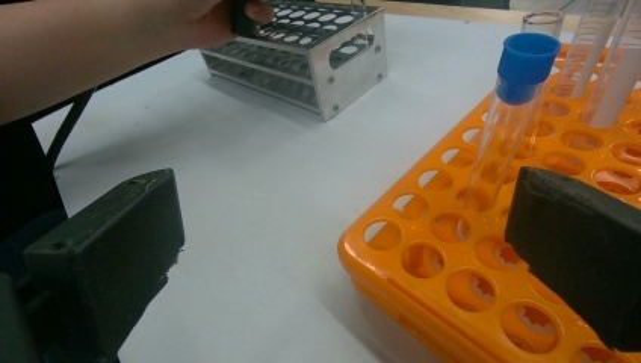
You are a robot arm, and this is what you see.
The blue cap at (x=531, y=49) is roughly 15 millimetres across.
